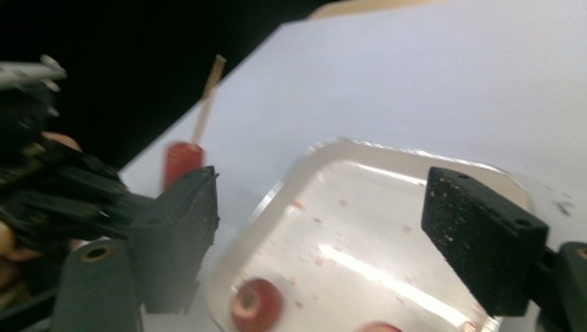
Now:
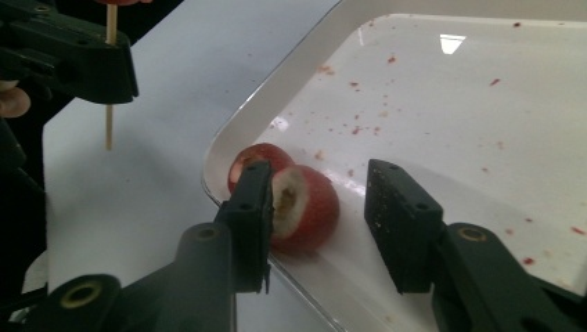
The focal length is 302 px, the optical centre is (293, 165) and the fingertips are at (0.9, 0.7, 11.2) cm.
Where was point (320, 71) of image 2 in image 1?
[295, 206]
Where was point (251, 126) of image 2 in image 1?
[244, 254]
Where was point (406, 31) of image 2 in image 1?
[352, 176]
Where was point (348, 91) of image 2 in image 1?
[312, 226]
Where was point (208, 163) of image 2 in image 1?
[211, 291]
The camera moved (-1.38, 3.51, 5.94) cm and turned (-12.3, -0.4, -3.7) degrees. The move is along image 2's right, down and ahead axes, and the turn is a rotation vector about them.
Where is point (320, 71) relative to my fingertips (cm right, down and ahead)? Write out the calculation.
Match in image 1: (295, 206)
Lens distortion: small
With the camera's turn undone = (295, 206) rotated by (12.3, 0.4, 3.7) degrees = (297, 141)
Shift in y = 141 - 71 = 70 px
Pixels from centre = 141 - 165 = -24 px
Depth = (focal length · move down - pixels from centre · move ahead) / shift = (302 · 3.51 - (-24) · 5.94) / 70 = (1060.02 - (-142.56)) / 70 = 1202.58 / 70 = 17.2 cm
Right of the camera = (x - centre x) · depth / focal length = (320 - 293) · 17.2 / 302 = 1.5 cm
Down from the camera = (y - centre y) · depth / focal length = (71 - 165) · 17.2 / 302 = -5.4 cm
Offset = (right, down, depth) - fingertips = (1.5, -5.4, 17.2) - (0.9, 0.7, 11.2) = (0.6, -6.1, 6.0) cm
Between the fingers? no
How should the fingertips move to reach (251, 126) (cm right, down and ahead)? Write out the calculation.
Match in image 1: (244, 254)
Lens distortion: small
With the camera's turn undone = (244, 254) rotated by (12.3, 0.4, 3.7) degrees = (245, 184)
Shift in y = 184 - 126 = 58 px
Pixels from centre = 184 - 165 = 19 px
Depth = (focal length · move down - pixels from centre · move ahead) / shift = (302 · 3.51 - 19 · 5.94) / 58 = (1060.02 - 112.86) / 58 = 947.16 / 58 = 16.3 cm
Right of the camera = (x - centre x) · depth / focal length = (251 - 293) · 16.3 / 302 = -2.3 cm
Down from the camera = (y - centre y) · depth / focal length = (126 - 165) · 16.3 / 302 = -2.1 cm
Offset = (right, down, depth) - fingertips = (-2.3, -2.1, 16.3) - (0.9, 0.7, 11.2) = (-3.2, -2.8, 5.1) cm
Between the fingers? no
